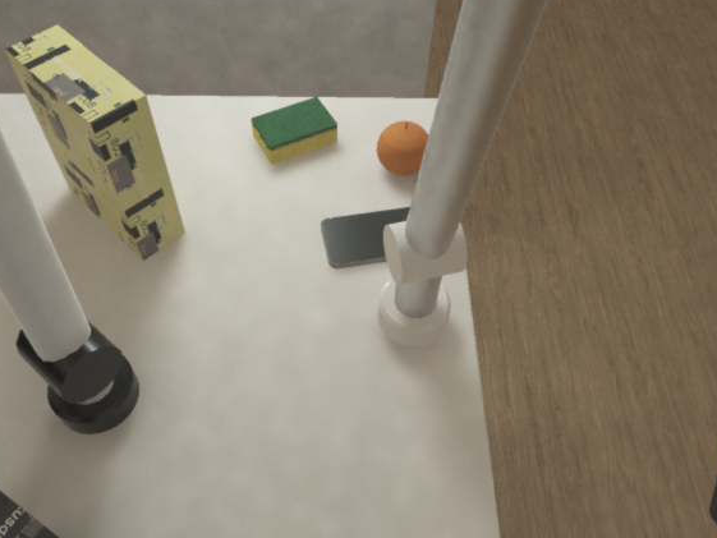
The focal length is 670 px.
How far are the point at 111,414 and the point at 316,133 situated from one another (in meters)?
0.437

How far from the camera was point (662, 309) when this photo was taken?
169.9 cm

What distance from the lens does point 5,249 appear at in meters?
0.455

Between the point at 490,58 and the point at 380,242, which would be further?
the point at 380,242

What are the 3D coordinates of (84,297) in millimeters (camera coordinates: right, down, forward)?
(-310, 32, 749)

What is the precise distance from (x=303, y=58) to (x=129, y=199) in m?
0.645

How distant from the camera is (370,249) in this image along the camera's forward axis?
2.590 feet

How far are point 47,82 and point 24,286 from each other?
260 mm

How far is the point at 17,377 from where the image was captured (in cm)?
68.7

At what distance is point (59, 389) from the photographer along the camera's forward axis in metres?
0.567

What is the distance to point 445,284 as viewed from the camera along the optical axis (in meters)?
0.773

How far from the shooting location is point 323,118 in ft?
2.914

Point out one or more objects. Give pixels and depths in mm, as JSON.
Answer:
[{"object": "sponge", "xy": [294, 129], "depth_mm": 874}, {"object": "box", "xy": [100, 138], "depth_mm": 629}]

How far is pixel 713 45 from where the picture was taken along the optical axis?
2.367 m

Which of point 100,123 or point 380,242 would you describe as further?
point 380,242

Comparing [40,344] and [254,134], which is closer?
[40,344]

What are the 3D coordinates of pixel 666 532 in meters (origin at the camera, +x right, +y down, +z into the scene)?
(0.626, 0.536, 1.375)

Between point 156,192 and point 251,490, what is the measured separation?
0.333 metres
